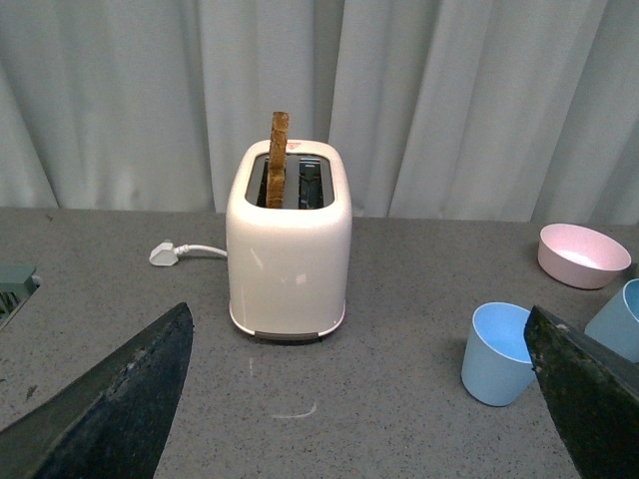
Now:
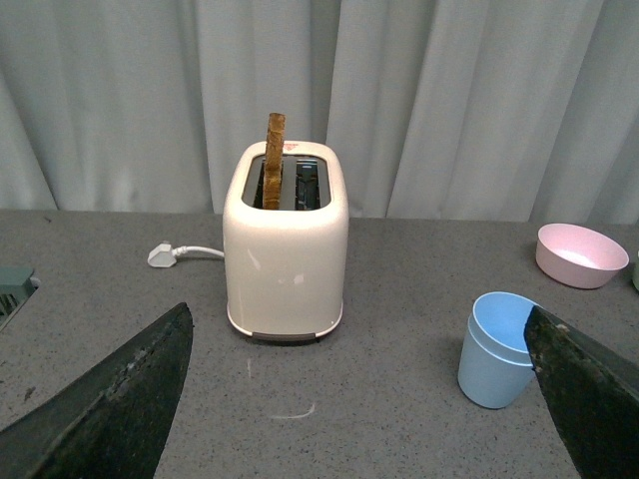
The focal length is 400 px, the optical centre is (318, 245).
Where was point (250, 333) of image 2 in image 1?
[252, 332]
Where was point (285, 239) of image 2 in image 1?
[288, 238]
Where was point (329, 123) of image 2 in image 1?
[332, 122]
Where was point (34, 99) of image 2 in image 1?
[36, 96]
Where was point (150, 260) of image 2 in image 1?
[151, 259]
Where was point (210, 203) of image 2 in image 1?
[211, 201]
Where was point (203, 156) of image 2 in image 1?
[205, 154]
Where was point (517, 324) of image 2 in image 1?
[520, 324]
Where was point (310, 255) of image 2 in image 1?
[313, 255]
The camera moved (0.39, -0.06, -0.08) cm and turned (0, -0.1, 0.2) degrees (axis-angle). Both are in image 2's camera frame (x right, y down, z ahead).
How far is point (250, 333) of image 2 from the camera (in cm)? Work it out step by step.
Match in image 1: (252, 332)
Lens distortion: small
Corrected for the turn = (252, 332) rotated by (0, 0.1, -0.2) degrees = (253, 332)
Shift in x = 253 - 250 = 3 px, too small to triangulate
Estimated depth ~ 44.1 cm
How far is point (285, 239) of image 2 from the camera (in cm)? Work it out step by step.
Match in image 1: (288, 238)
Lens distortion: small
Corrected for the turn = (288, 238) rotated by (0, 0.1, -0.2) degrees = (289, 238)
Shift in x = 289 - 285 = 4 px, too small to triangulate
Estimated depth ~ 37.4 cm
